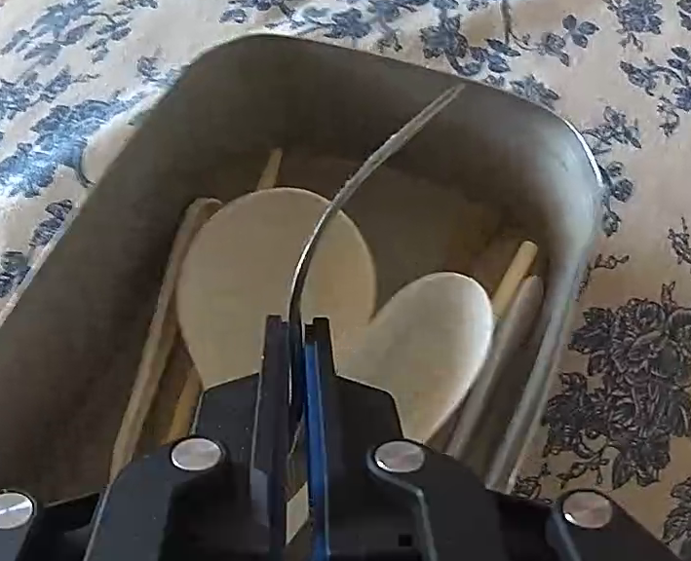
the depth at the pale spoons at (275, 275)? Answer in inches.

I'd say 6.5 in.

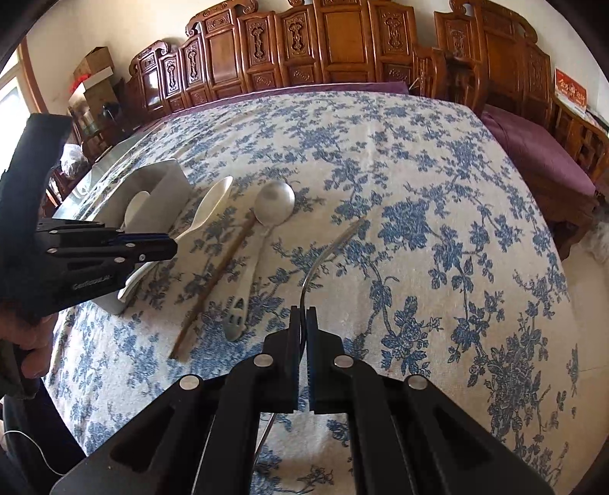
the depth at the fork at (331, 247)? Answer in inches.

I'd say 8.1 in.

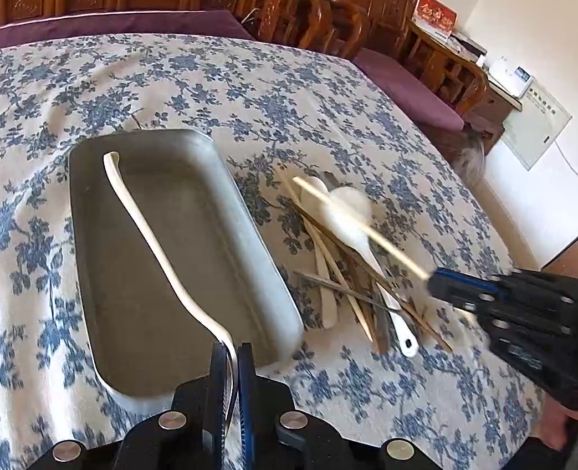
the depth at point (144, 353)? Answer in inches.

I'd say 8.0 in.

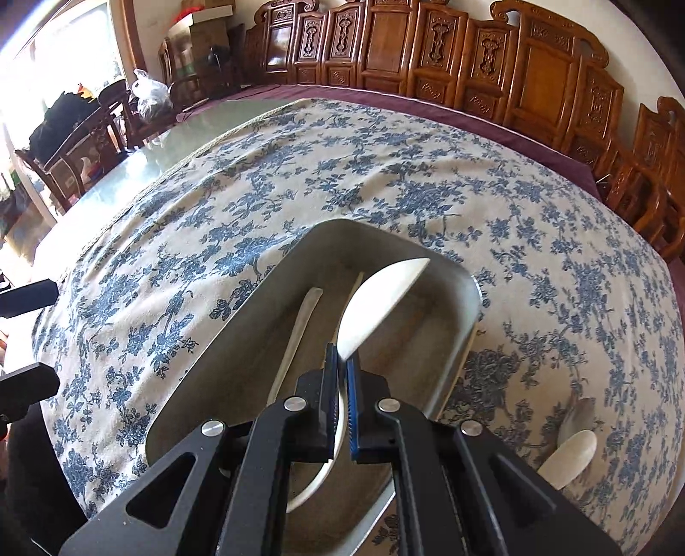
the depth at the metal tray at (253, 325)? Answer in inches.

I'd say 6.4 in.

